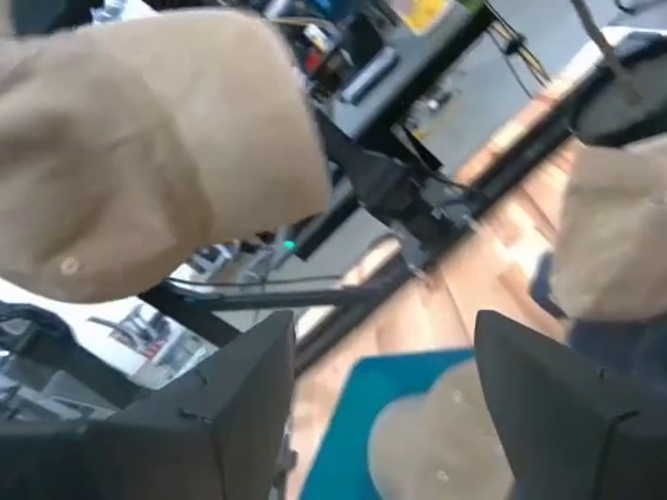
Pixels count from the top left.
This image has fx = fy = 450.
| pixel (x=446, y=270) camera distance | 25.5 inches |
| depth at pixel (x=443, y=39) | 36.0 inches |
| camera distance pixel (x=499, y=192) minus pixel (x=402, y=428) | 8.6 inches |
| camera-nearest of pixel (x=456, y=420) and pixel (x=366, y=272) | pixel (x=456, y=420) |
| pixel (x=492, y=178) distance from lens | 26.7 inches |
| Distance (pixel (x=499, y=192), pixel (x=446, y=270)) | 5.4 inches |
